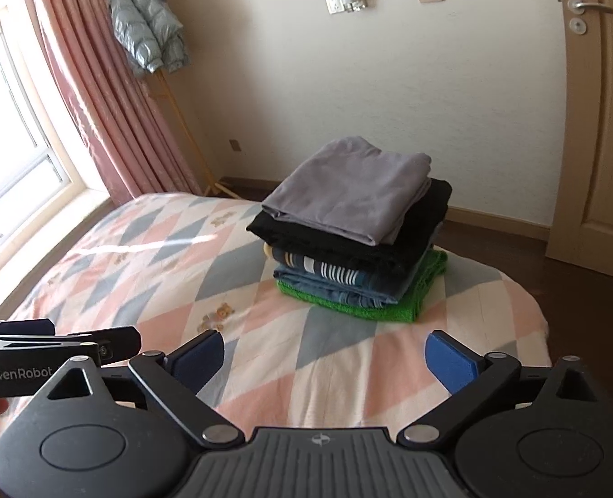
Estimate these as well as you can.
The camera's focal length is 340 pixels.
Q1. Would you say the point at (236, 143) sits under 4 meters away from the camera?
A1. Yes.

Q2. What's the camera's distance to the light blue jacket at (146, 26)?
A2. 1.297 meters.

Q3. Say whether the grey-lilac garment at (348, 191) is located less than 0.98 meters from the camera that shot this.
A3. Yes.

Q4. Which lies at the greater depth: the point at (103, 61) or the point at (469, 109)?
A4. The point at (103, 61).

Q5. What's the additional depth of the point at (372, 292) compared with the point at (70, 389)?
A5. 0.421 meters.

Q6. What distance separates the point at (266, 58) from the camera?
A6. 1.476 meters.

